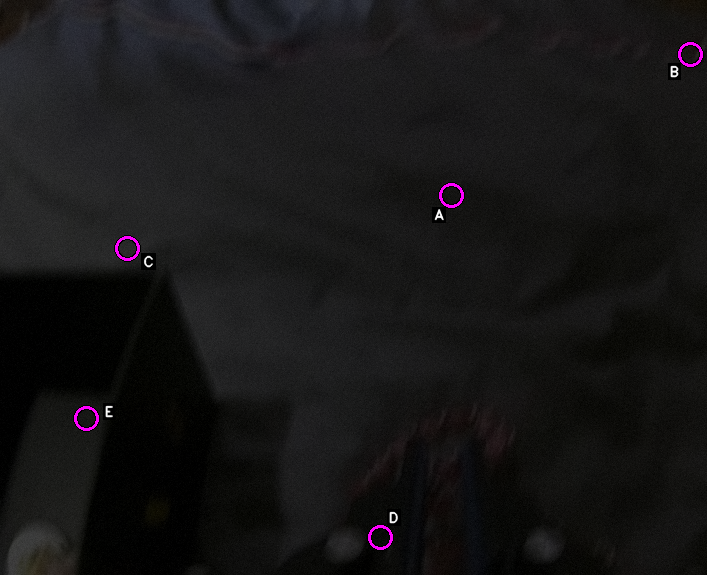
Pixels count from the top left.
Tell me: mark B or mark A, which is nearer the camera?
mark A
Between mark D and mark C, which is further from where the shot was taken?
mark C
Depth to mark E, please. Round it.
16 centimetres
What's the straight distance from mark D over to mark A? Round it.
18 centimetres
